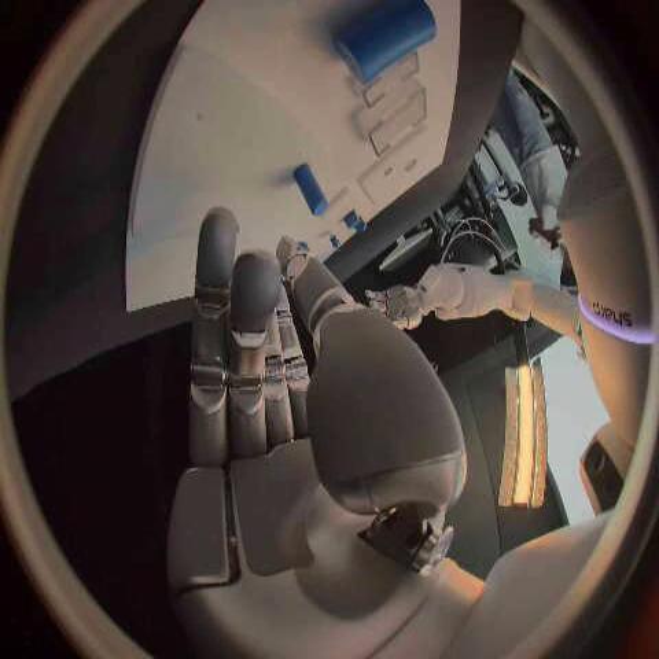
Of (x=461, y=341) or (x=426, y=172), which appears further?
(x=461, y=341)

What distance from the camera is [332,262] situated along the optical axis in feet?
1.54

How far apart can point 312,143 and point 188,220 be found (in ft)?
0.38

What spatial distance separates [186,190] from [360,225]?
0.26m

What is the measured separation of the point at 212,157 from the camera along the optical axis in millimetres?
88

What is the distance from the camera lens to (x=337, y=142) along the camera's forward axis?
140 millimetres

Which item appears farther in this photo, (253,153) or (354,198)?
(354,198)

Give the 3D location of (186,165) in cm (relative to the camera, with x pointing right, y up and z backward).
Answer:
(-8.9, 8.4, -7.9)

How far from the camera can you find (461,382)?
2156 millimetres

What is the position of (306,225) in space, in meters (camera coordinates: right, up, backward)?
(-0.027, 0.119, -0.249)

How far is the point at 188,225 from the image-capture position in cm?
12.1

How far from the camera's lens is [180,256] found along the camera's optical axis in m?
0.14

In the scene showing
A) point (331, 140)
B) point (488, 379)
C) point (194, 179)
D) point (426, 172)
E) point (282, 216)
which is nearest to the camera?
point (194, 179)

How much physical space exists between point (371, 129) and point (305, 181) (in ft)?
0.24

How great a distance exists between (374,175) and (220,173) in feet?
0.64

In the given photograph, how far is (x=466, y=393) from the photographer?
1.96 metres

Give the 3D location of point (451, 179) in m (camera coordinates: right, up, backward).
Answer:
(0.350, 0.336, -0.381)

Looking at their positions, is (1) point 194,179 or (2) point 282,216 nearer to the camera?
(1) point 194,179

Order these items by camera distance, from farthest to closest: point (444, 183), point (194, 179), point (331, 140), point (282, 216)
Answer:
1. point (444, 183)
2. point (282, 216)
3. point (331, 140)
4. point (194, 179)

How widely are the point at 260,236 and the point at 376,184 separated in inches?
7.22

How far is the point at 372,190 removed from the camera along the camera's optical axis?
254 mm

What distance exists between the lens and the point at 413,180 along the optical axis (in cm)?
29.3

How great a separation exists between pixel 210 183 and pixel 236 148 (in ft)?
0.09
